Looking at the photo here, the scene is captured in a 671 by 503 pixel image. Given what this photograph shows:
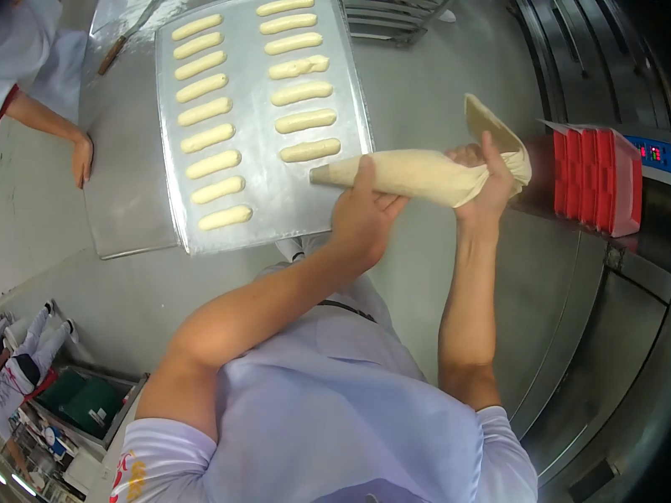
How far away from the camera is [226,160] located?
13.38 inches

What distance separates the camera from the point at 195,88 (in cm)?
30.0

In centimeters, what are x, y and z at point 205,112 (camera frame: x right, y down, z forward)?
(-19.3, -21.5, 31.6)

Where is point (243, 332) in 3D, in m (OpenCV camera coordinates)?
(-0.106, 0.095, 0.277)

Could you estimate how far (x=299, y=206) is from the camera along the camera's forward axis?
0.38m

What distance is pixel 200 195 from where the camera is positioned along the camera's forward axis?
13.70 inches

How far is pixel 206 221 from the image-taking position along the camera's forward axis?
37.0 cm

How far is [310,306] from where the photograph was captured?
0.31 meters

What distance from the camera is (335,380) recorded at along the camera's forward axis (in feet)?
0.81

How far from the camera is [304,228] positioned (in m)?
0.39

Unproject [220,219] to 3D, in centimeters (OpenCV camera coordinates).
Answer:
(-17.7, -5.0, 36.9)

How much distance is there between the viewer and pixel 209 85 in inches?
11.91
